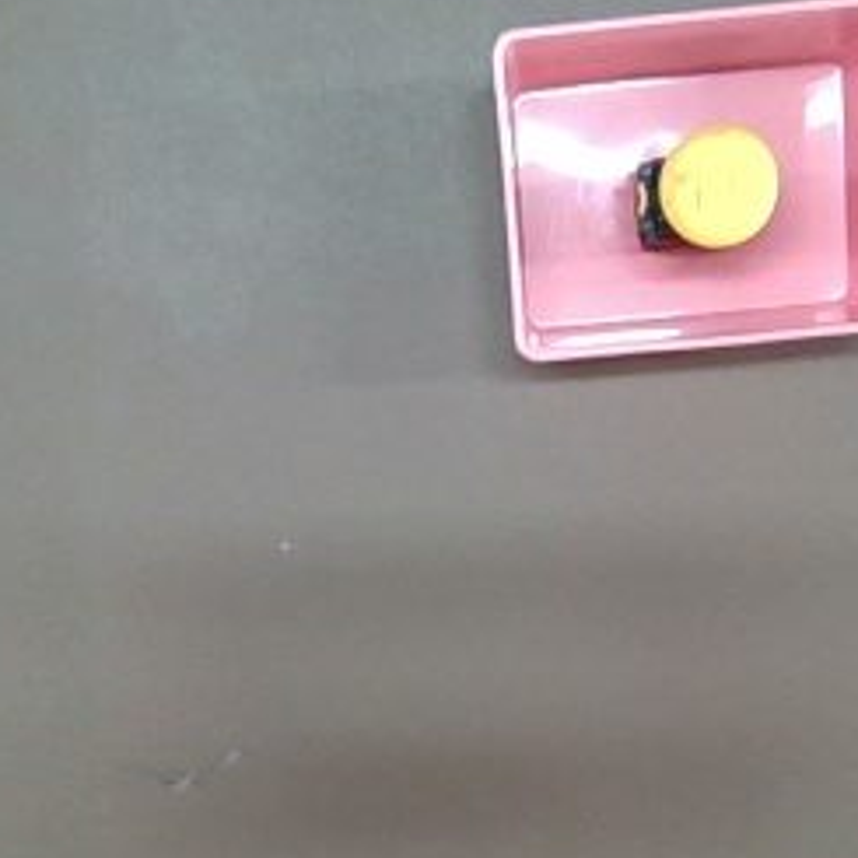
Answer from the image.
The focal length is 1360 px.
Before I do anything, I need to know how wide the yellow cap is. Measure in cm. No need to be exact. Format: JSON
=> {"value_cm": 4}
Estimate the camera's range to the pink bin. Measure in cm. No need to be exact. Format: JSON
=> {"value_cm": 51}
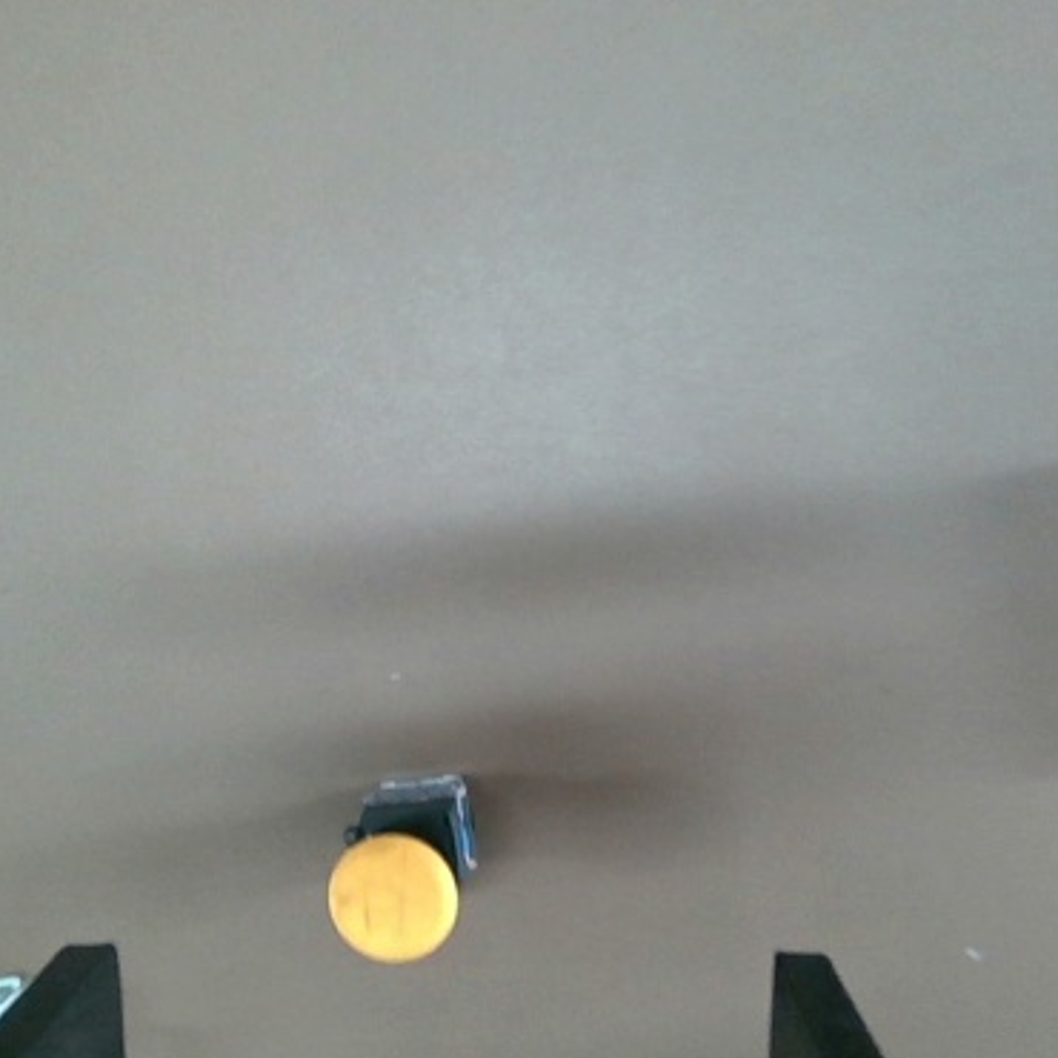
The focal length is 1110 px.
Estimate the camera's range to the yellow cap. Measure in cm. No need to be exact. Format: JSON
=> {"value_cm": 33}
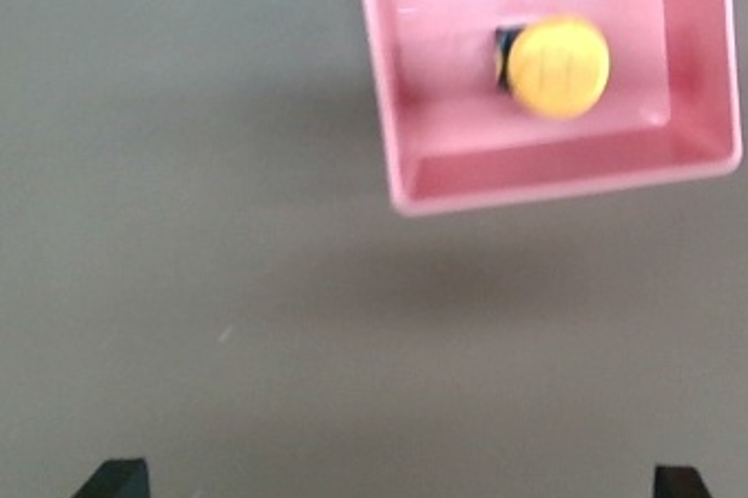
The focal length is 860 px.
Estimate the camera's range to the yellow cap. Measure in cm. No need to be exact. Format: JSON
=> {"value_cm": 33}
